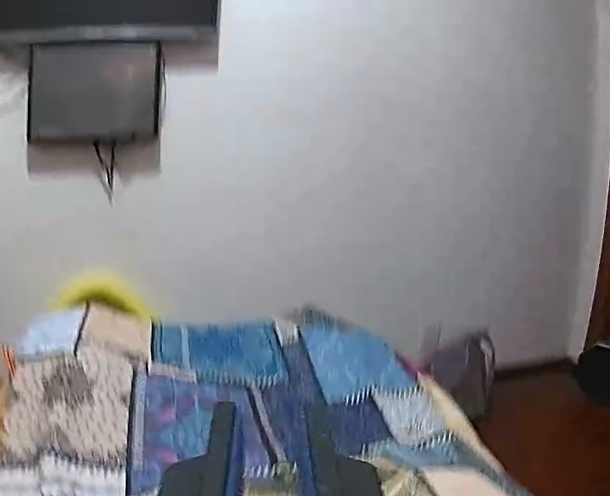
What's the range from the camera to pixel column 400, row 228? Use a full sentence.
Pixel column 400, row 228 is at a depth of 186.3 cm.

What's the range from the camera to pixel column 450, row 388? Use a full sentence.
Pixel column 450, row 388 is at a depth of 166.8 cm.

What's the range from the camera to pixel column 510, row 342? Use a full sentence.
Pixel column 510, row 342 is at a depth of 215.6 cm.

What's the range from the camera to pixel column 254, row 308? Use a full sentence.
Pixel column 254, row 308 is at a depth of 175.1 cm.

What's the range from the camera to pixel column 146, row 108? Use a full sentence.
Pixel column 146, row 108 is at a depth of 144.5 cm.

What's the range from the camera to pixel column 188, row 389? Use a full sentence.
Pixel column 188, row 389 is at a depth of 81.7 cm.

